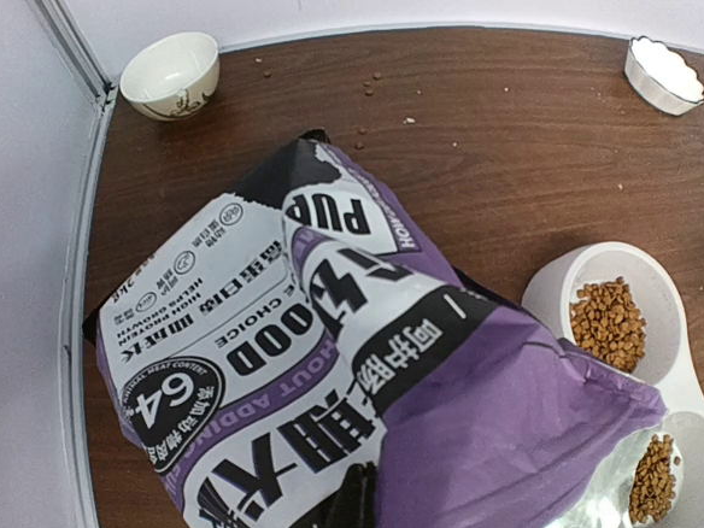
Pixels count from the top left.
1. Which is farther from the spot the photo was taken from, pixel column 236, row 403 or pixel column 368, row 287?
[A] pixel column 236, row 403
[B] pixel column 368, row 287
A
2. Which is farther from the spot the photo was taken from, pixel column 81, row 441 or pixel column 428, row 389?
[A] pixel column 81, row 441
[B] pixel column 428, row 389
A
3. Which is farther from the spot the photo was taken from, pixel column 182, row 35 or pixel column 676, row 433?
[A] pixel column 676, row 433
[B] pixel column 182, row 35
B
4. Let me know the depth of pixel column 81, row 135.
[A] 766 mm
[B] 275 mm
[C] 459 mm
[D] 165 mm
C
5. How long would a straight line from pixel column 182, row 35 to pixel column 81, row 135 be?
[A] 311 mm
[B] 205 mm
B
